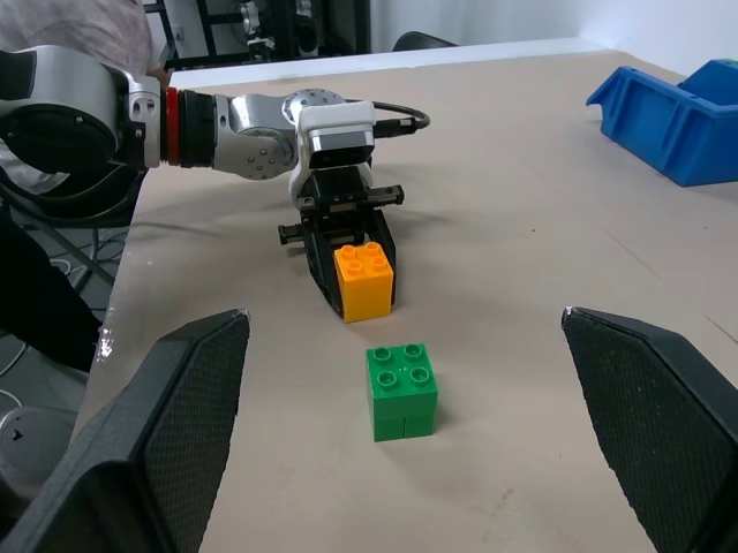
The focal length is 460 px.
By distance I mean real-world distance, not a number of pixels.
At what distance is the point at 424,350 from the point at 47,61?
28.2 centimetres

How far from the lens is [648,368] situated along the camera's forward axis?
0.07m

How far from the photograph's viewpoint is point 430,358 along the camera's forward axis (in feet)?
0.93

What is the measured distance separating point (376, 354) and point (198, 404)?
0.16m

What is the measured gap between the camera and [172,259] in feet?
1.25

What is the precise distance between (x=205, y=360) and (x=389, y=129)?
1.023 ft

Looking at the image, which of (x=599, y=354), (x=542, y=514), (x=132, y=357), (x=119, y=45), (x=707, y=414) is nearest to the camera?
(x=707, y=414)

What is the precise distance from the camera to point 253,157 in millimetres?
352

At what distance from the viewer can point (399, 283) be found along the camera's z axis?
0.35 m

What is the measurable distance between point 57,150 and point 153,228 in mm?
136

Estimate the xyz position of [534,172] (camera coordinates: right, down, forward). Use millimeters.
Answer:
(183, -109, 469)

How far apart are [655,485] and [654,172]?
498 mm

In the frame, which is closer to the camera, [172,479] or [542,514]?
[172,479]

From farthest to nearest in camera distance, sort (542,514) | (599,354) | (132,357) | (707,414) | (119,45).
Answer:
(119,45), (132,357), (542,514), (599,354), (707,414)

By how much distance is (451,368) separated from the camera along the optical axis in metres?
0.28

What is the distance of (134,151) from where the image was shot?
322mm

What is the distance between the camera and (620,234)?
1.261 ft

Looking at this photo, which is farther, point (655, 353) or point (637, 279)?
point (637, 279)

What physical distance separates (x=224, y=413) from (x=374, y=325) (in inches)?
9.14

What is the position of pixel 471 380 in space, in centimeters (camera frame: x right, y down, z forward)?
(6.7, 6.3, 26.8)

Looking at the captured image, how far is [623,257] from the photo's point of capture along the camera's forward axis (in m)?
0.36

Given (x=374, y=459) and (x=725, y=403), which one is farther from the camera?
(x=374, y=459)

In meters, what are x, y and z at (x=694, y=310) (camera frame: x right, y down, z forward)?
(0.237, 0.024, 0.313)
